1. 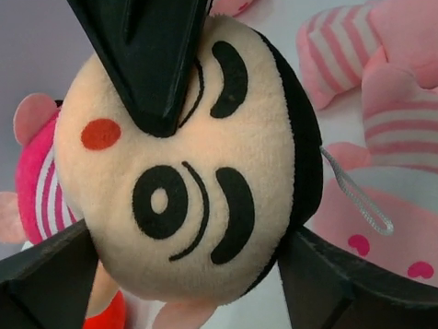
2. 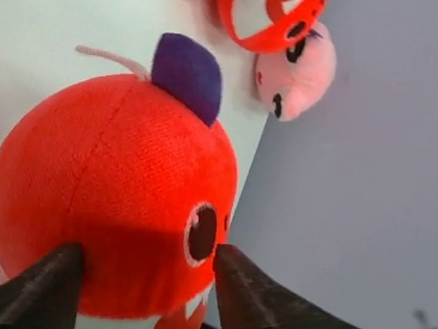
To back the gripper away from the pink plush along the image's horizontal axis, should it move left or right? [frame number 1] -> left
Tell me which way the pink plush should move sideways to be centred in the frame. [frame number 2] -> left
